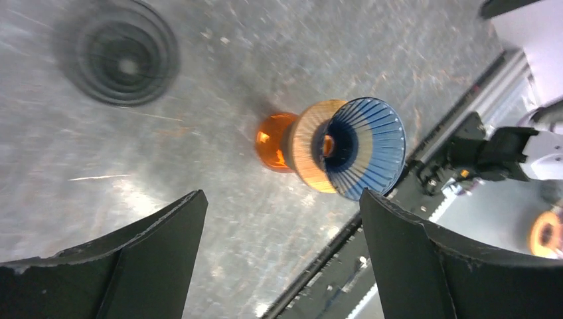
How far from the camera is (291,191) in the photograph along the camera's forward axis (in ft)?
1.484

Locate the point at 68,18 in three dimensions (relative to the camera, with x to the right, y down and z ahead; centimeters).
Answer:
(-24.3, -15.7, 31.6)

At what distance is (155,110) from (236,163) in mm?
127

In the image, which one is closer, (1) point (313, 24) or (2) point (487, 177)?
(1) point (313, 24)

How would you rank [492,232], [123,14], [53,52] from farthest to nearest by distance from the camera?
[492,232], [123,14], [53,52]

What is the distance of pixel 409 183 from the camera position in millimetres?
550

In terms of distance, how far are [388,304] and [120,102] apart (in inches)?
14.10

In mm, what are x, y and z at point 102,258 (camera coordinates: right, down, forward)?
(-43, 23, 66)

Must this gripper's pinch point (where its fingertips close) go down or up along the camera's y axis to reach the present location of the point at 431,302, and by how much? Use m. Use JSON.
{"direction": "down", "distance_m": 0.021}

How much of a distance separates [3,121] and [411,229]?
40.8 centimetres

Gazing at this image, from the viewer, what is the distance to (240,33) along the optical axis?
39.3cm

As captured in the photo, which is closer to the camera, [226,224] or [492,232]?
[226,224]

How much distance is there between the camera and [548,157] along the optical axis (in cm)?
41.2

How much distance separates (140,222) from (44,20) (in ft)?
1.129

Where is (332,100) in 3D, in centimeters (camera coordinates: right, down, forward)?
(4.8, -6.2, 30.0)

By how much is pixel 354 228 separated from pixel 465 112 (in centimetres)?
34.3

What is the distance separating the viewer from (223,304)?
428mm

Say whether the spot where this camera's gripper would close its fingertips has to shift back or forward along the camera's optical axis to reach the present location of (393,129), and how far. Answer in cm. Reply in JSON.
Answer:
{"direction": "forward", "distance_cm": 13.0}

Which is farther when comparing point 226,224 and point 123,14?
point 226,224

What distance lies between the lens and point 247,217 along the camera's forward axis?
428 mm

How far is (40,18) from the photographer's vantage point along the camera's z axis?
1.007ft

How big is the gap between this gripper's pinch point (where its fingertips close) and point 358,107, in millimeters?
156

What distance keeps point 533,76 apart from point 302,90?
61.2 centimetres

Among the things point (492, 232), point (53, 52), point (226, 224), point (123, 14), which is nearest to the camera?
point (53, 52)

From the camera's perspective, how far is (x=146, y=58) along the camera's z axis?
35.0 cm

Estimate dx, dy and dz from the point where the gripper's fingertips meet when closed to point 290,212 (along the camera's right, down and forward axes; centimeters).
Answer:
(0.9, 6.4, 30.7)

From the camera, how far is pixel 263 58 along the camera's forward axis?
0.410 metres
